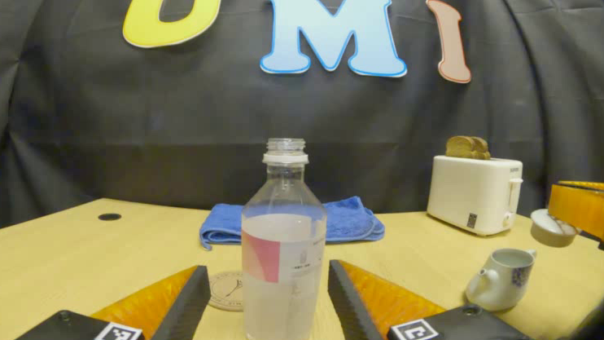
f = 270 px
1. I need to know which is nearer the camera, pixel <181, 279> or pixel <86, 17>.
pixel <181, 279>
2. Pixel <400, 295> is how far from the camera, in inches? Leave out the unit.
4.2
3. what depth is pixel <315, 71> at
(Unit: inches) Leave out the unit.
22.9
